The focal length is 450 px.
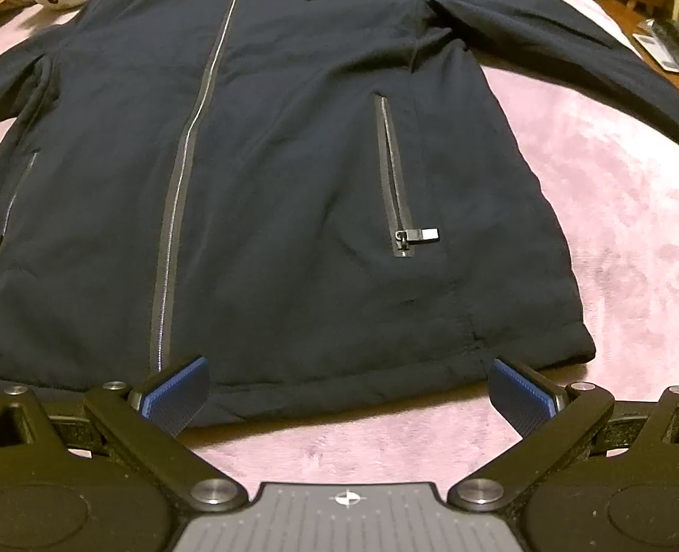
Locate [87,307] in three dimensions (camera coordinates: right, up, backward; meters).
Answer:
(-0.207, -0.028, -0.330)

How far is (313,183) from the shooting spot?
375 millimetres

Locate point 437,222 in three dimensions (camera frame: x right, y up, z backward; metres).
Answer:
(0.078, 0.042, -0.351)

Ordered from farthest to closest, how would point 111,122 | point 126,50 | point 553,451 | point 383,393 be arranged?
point 126,50 > point 111,122 > point 383,393 > point 553,451

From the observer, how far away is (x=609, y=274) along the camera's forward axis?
33.4cm

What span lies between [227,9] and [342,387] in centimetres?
52.3

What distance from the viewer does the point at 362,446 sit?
0.296 metres

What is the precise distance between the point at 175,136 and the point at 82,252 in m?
0.146

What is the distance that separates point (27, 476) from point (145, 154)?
1.322 ft

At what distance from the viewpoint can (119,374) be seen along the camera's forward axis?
313mm

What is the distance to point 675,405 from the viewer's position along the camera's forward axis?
7.1 centimetres

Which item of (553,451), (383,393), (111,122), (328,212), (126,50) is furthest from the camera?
(126,50)

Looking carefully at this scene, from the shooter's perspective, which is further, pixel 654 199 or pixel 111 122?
pixel 111 122

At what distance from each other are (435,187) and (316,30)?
27.9cm

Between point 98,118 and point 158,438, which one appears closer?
point 158,438

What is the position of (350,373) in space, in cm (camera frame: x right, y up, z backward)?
(0.7, -6.9, -31.2)

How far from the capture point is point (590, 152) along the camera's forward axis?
392mm

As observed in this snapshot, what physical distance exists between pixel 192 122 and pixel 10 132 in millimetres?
238

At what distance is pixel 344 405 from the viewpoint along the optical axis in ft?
1.001

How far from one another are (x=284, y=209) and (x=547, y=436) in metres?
0.315

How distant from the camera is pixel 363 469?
286 mm

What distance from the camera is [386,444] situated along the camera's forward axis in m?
0.296

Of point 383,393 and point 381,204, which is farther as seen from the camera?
point 381,204
